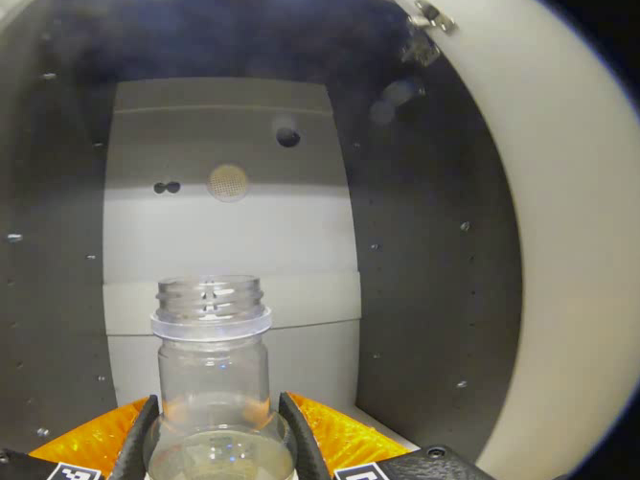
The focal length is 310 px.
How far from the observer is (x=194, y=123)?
0.378m

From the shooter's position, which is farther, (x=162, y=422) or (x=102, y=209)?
(x=102, y=209)

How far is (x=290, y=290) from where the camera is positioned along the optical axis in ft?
1.238

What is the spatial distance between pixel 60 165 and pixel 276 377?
368 millimetres

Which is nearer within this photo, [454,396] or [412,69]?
[454,396]

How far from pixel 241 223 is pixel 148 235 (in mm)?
119

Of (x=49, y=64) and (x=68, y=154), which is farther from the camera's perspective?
(x=68, y=154)

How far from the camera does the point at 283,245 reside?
0.389 m

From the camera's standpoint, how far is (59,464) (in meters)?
0.041

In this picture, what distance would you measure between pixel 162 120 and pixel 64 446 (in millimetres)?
436

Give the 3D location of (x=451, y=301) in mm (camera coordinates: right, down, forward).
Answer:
(127, 59, 263)

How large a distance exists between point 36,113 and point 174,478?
27.7 cm

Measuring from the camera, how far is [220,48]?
0.335 meters

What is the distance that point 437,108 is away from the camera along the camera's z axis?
0.264m

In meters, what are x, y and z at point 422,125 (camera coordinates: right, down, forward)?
(0.116, -0.133, 0.289)

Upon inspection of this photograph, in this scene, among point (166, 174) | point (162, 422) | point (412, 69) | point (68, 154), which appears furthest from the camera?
point (166, 174)

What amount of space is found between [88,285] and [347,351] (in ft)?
1.117

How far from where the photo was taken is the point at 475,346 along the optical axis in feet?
0.743

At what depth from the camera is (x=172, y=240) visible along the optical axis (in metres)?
0.338

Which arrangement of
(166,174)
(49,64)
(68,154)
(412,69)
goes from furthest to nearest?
(166,174)
(412,69)
(68,154)
(49,64)

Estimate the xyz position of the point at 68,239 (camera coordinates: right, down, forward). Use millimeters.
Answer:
(-224, -6, 208)

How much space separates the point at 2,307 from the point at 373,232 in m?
0.389

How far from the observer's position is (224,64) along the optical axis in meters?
0.381
